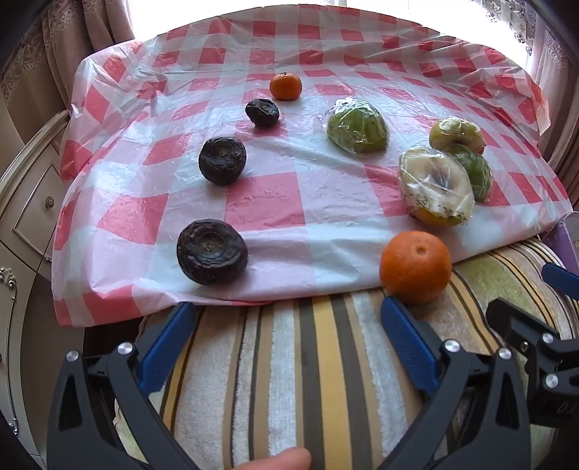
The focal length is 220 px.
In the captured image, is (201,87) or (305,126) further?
(201,87)

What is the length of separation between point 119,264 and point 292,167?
155 mm

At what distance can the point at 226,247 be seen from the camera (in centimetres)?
11.8

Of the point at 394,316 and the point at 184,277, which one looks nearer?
the point at 394,316

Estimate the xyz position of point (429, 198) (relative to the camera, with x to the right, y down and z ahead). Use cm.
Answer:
(8.8, -2.5, 11.7)

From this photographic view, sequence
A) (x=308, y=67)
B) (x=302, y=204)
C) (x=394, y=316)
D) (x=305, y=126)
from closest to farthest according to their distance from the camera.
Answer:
(x=394, y=316), (x=302, y=204), (x=305, y=126), (x=308, y=67)

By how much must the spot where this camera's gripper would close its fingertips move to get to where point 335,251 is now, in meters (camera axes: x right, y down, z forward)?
(0.029, -0.027, 0.002)

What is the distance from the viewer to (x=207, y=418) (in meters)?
0.073

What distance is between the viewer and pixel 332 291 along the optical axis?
120 mm

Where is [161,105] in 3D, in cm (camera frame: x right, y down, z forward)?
(-22.4, -23.7, 29.8)

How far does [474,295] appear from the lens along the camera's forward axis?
9.9cm

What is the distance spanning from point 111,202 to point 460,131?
1.048ft

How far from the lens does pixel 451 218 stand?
0.113 m

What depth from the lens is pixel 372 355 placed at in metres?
0.089

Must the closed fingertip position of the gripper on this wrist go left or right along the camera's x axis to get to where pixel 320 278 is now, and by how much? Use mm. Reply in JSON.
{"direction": "right", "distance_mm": 19}

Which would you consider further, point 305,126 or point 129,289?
point 305,126

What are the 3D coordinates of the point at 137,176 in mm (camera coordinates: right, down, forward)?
(-159, -65, 191)

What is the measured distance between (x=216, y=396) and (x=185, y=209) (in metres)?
0.136

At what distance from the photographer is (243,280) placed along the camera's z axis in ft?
0.416

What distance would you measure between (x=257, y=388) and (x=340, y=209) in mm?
123

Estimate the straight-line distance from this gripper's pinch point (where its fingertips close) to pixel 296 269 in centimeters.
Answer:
1.8

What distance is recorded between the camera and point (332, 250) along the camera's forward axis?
13.3 centimetres

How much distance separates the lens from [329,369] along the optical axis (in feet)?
0.287

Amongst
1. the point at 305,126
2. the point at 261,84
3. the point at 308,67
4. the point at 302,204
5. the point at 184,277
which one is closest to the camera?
the point at 184,277

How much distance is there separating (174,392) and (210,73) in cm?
51.1

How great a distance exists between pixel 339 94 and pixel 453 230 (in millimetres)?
247

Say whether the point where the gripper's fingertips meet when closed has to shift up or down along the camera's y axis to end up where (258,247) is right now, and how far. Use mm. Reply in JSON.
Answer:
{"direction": "up", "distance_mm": 30}
